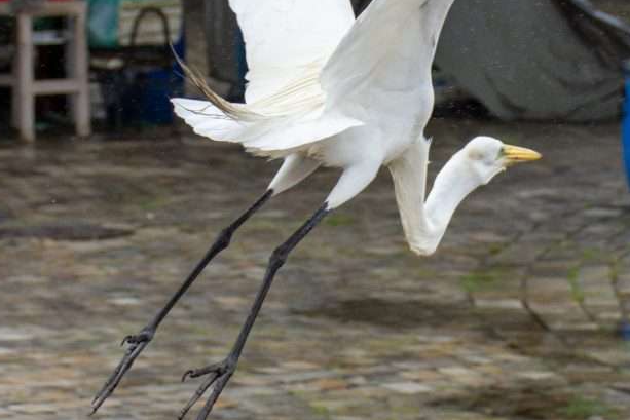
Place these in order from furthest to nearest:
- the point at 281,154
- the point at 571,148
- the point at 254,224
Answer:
the point at 571,148
the point at 254,224
the point at 281,154

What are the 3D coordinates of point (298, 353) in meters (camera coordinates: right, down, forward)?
(-0.06, 0.54, 7.85)

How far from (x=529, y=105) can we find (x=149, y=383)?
643cm

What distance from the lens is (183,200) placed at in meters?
11.0

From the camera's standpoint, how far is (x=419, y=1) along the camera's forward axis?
16.4 feet

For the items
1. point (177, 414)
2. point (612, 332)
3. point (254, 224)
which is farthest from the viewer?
point (254, 224)

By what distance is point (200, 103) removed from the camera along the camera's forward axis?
17.1 ft

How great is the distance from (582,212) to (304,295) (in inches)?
91.0

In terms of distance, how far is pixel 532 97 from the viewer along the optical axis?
43.9ft

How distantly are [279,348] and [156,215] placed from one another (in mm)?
2818

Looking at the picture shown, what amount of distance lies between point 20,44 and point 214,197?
2417 mm

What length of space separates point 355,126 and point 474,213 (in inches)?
217

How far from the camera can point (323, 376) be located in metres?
7.53

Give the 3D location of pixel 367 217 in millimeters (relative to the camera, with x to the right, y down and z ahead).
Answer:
(268, 37, 10621)

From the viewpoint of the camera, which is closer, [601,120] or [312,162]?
[312,162]

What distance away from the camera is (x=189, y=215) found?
1060cm

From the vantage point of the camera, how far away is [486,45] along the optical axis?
1323cm

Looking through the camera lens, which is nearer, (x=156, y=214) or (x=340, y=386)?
(x=340, y=386)

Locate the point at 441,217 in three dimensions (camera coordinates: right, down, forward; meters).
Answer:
(0.36, 0.02, 5.93)

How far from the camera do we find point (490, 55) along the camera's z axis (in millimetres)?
13251

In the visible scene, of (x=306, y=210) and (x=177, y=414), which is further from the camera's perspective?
(x=306, y=210)

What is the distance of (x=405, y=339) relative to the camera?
809 cm

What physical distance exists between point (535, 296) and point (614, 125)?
4951 millimetres
